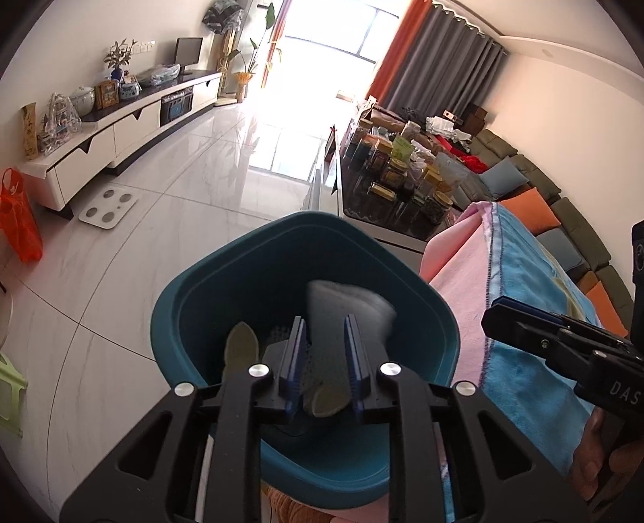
Find the distance between the surface at <279, 388> and the surface at <304, 197>. In feet, please. about 4.7 ft
How far away from the viewer does the surface at <304, 197> sit in feet? about 4.7 ft
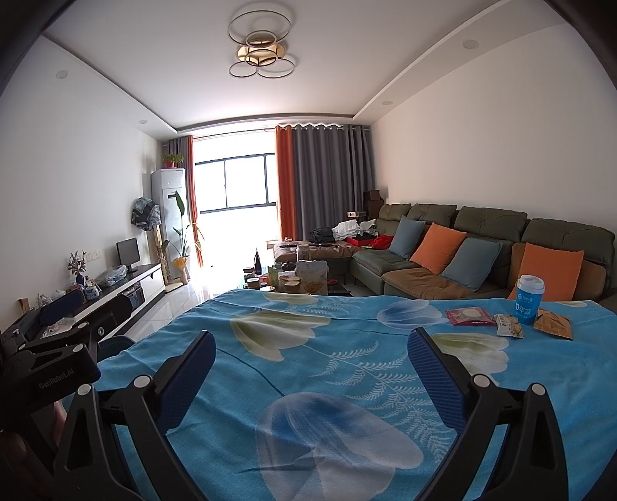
Find the distance between the surface at <276, 167> and the surface at <422, 364>. In feet, please. about 12.4 ft
How far away from the viewer does the surface at <378, 94> sit in feet? about 7.4 ft
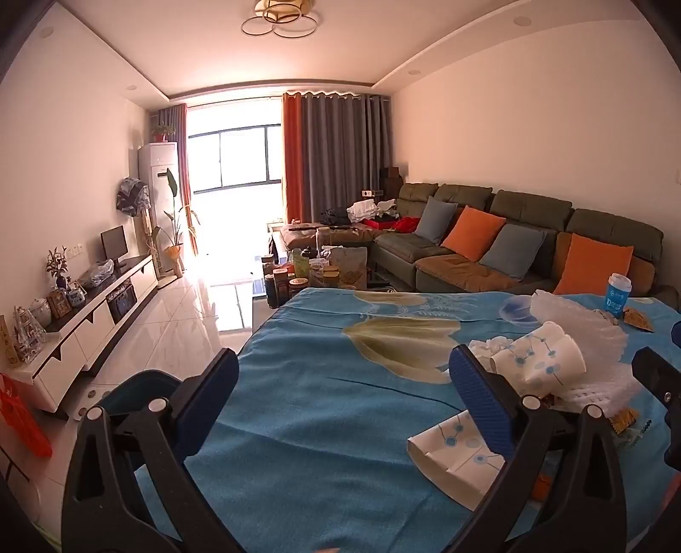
Find the distance between the surface at <543, 143> and the surface at <356, 204>. In feet, please. about 7.4 ft
How far away from the viewer does the surface at <457, 147> sit in feet? about 7.5 ft
